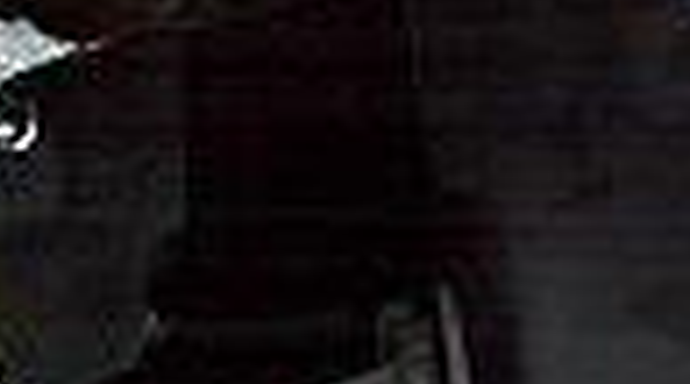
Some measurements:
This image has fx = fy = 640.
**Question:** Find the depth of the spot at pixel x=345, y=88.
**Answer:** 17.7 inches

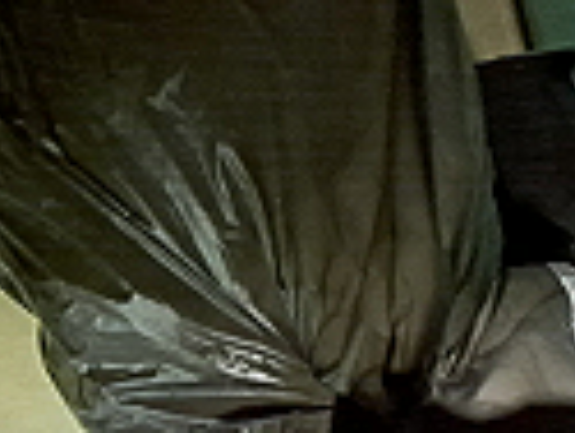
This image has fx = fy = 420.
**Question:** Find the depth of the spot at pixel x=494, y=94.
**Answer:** 19.6 inches

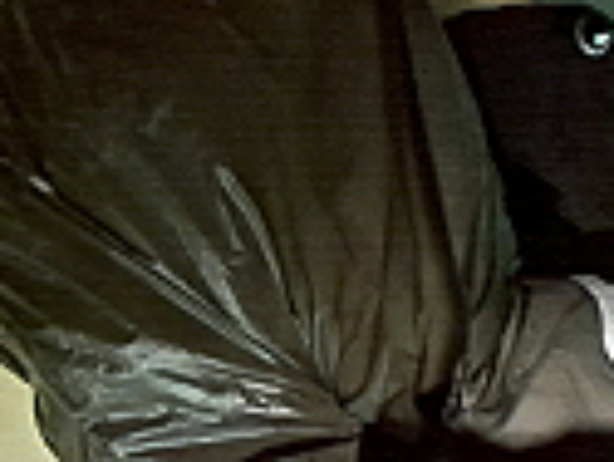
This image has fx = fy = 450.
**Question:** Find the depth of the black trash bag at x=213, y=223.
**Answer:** 5.3 inches

